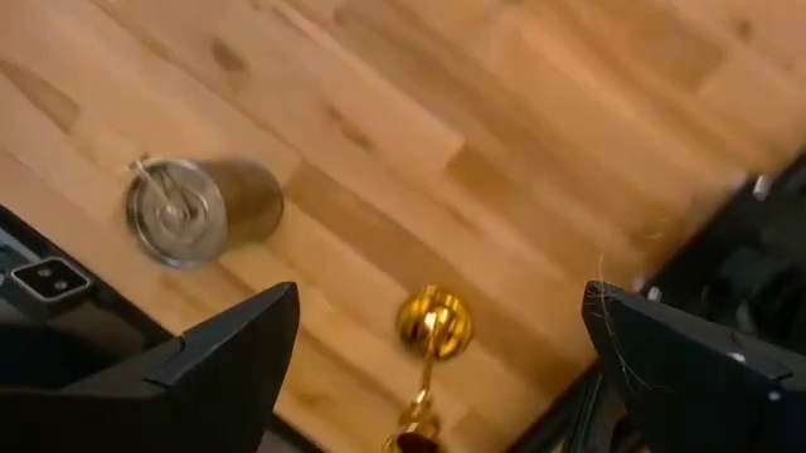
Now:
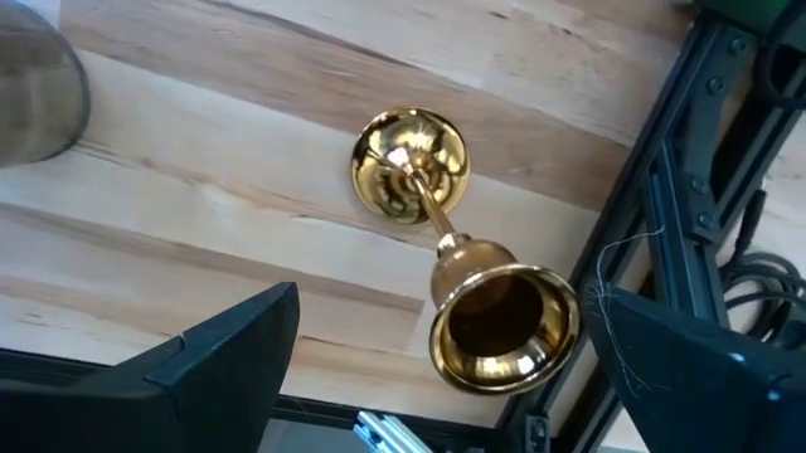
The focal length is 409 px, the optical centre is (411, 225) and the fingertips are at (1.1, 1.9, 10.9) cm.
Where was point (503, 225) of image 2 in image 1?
[478, 383]
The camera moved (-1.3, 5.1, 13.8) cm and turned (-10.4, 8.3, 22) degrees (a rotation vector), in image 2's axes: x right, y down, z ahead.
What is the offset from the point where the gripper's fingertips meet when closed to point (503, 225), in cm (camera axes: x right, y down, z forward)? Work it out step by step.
In image 1: (478, 383)
Lens distortion: small
Corrected for the turn = (478, 383) rotated by (10.4, -8.3, -22) degrees = (455, 279)
Parallax in y = 279 − 225 = 54 px
Pixels from centre = 279 − 225 = 54 px
Depth = (focal length × move down − pixels from centre × move ahead) ÷ parallax = (409 × 5.1 − 54 × 13.8) ÷ 54 = (2085.9 − 745.2) ÷ 54 = 1340.7 ÷ 54 = 24.8 cm
Right of the camera = (x − centre x) × depth ÷ focal length = (503 − 411) × 24.8 ÷ 409 = 5.6 cm
Down from the camera = (y − centre y) × depth ÷ focal length = (225 − 225) × 24.8 ÷ 409 = 0.0 cm
From the fingertips = (right, down, depth) − fingertips = (5.6, 0.0, 24.8) − (1.1, 1.9, 10.9) = (4.5, -1.9, 13.9) cm
Is that point where the fingertips would close? no
